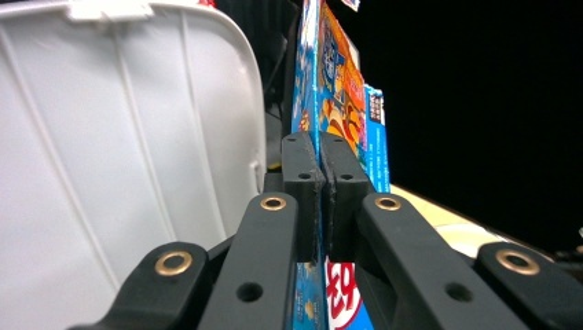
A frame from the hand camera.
(1) Compute the depth of the spot at column 84, row 95 in camera coordinates. Report lengths in centimeters.
Solution: About 10.2cm
(2) What's the range from the camera to the spot at column 505, row 98? Report lengths in centimeters.
Solution: About 55.1cm
(3) depth check: the spot at column 73, row 257 vs the spot at column 406, row 249, which is farther
Solution: The spot at column 73, row 257
(4) Pick the farther one: the spot at column 393, row 252 or the spot at column 68, row 32.
Solution: The spot at column 68, row 32
(5) From the spot at column 393, row 252, how far is the spot at column 68, row 32? Report lengths in centimeters.
Solution: About 11.3cm
(6) Not the pixel distance, the real one: how far is the spot at column 505, row 98 from the spot at column 39, row 212? Report lengths in centimeters.
Solution: About 67.6cm
(7) From this vantage point, how far off is the spot at column 39, row 212? Report lengths in centimeters.
Solution: About 9.7cm
(8) Give the 3D distance separating the spot at column 406, row 249 and the spot at column 84, row 95. Report lengths in centimeters.
Solution: About 11.1cm
